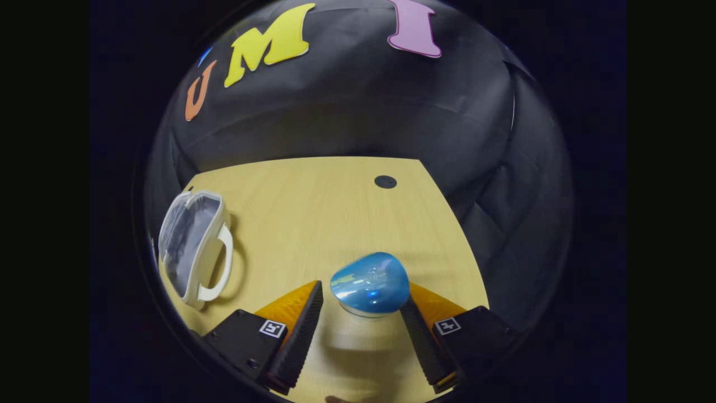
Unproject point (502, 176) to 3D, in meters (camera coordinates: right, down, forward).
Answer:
(0.652, -0.211, 0.599)

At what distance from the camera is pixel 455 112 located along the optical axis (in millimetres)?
457

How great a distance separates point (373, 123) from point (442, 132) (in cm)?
24.4

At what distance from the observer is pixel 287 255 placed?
11.92 inches

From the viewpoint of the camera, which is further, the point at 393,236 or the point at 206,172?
the point at 206,172

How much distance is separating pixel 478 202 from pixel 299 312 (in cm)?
95.1

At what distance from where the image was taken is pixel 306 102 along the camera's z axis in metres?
0.442

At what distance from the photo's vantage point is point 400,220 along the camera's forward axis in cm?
36.8

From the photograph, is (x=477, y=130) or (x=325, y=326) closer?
(x=325, y=326)

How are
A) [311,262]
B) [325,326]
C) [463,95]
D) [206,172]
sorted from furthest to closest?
[206,172]
[463,95]
[311,262]
[325,326]

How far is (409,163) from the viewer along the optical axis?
21.49 inches

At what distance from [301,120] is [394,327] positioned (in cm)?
64.2

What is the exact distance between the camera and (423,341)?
2.89 inches

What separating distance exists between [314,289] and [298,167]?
0.473 meters

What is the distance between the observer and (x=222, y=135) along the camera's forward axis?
48.5 cm

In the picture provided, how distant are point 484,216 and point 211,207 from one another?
1066 mm

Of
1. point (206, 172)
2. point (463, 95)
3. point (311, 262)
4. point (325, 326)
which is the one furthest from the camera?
point (206, 172)

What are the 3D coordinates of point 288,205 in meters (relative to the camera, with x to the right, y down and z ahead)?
(-0.149, -0.035, 0.394)

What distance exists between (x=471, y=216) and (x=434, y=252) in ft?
2.308

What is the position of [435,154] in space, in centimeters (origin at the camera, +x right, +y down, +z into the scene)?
(29.6, -26.7, 59.4)

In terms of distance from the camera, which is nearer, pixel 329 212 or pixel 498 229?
pixel 329 212

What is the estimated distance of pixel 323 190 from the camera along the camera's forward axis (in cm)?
43.4

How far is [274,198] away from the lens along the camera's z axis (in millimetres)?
411
